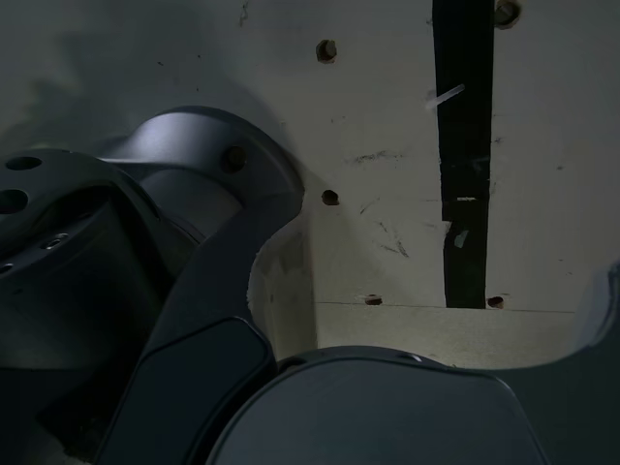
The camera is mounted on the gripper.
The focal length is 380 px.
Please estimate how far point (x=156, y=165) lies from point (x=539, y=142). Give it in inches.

6.6 inches

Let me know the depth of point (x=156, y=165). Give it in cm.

17.9 centimetres

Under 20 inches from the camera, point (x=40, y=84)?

yes

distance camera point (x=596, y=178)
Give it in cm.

15.2 centimetres

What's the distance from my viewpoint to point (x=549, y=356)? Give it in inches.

8.4 inches

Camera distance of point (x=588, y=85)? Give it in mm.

135 millimetres

